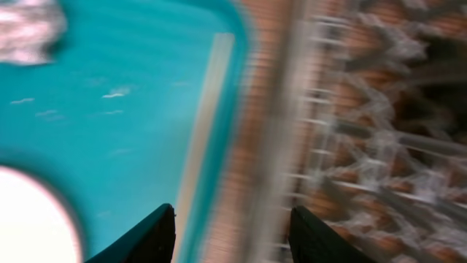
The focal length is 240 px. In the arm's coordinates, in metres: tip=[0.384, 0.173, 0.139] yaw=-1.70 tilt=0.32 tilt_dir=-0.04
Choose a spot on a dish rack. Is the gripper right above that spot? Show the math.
Dish rack: pixel (388, 198)
Going straight down, the gripper lands at: (236, 150)
Error right in the image ≈ 0.144 m
Error up in the image ≈ -0.042 m
Image right, in the arm's axes = (cos(yaw), sin(yaw)) = (cos(-1.70), sin(-1.70)) = (-0.129, -0.992)
Image up, in the arm's axes = (-sin(yaw), cos(yaw)) = (0.992, -0.129)
Move = error right * image right + error up * image up = 0.144 * (-0.129, -0.992) + (-0.042) * (0.992, -0.129) = (-0.060, -0.137) m
Goal = tip + move = (0.384, 0.173) + (-0.060, -0.137) = (0.324, 0.036) m
Distance to move = sqrt((-0.060)^2 + (-0.137)^2) = 0.150 m
Lined up (within 0.02 m)? 0.150 >= 0.02, so no
